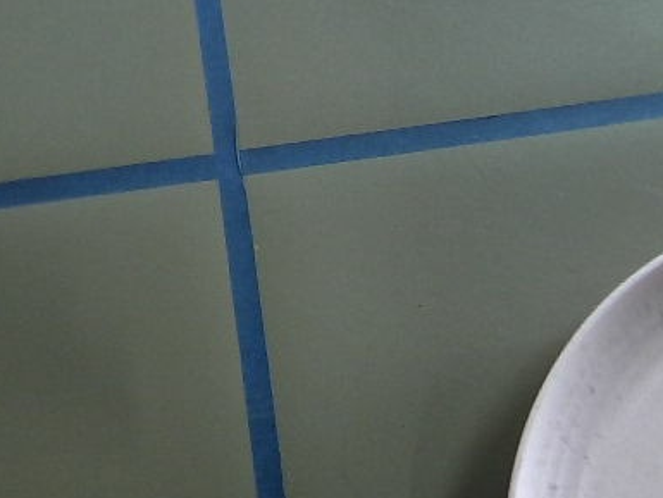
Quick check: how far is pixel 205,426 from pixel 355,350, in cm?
6.0 cm

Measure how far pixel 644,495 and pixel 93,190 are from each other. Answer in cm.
22.6 cm

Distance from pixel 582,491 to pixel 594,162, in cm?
12.1 cm

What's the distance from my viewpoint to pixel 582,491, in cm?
27.6 cm

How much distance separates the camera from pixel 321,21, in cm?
30.8 cm

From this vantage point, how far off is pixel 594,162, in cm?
30.1 cm

